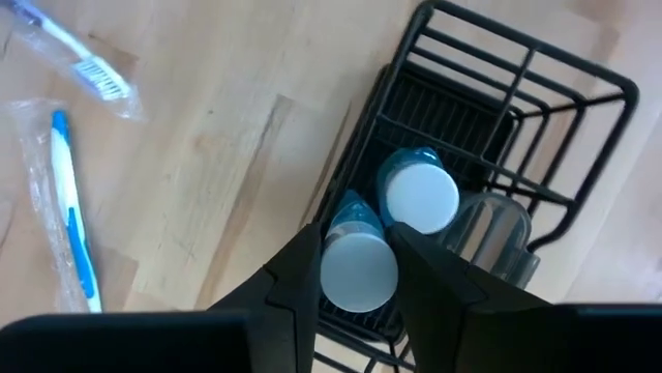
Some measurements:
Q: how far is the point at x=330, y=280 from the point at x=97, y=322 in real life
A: 2.6 in
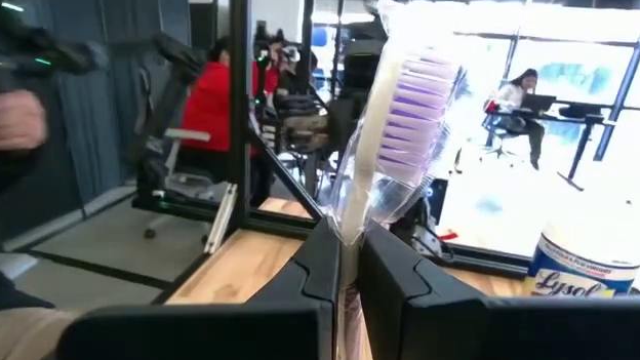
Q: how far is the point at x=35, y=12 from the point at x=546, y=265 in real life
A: 107.6 in
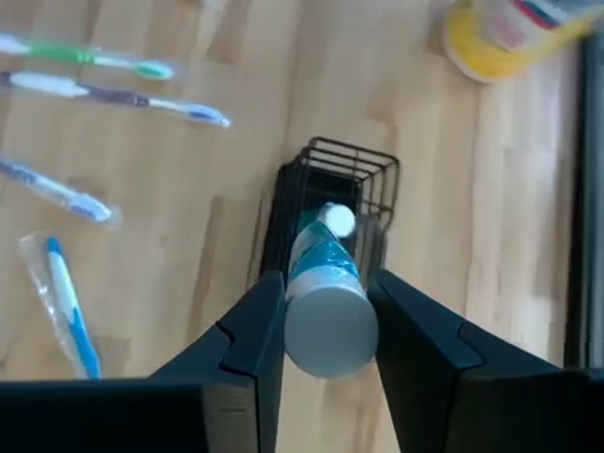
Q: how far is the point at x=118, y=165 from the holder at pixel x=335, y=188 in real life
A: 7.7 in
